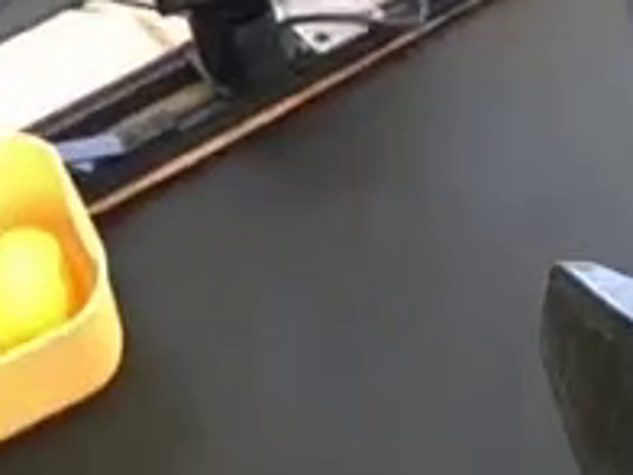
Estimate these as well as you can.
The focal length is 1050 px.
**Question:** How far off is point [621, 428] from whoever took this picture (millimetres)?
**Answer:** Around 100 mm

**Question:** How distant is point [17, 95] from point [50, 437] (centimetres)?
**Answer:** Around 27.8 cm

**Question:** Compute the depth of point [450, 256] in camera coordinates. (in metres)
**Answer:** Around 0.580 m

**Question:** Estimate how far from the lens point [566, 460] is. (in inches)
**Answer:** Around 19.8 in

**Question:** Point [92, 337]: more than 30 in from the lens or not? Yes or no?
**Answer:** No

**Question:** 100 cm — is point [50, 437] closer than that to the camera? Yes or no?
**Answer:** Yes

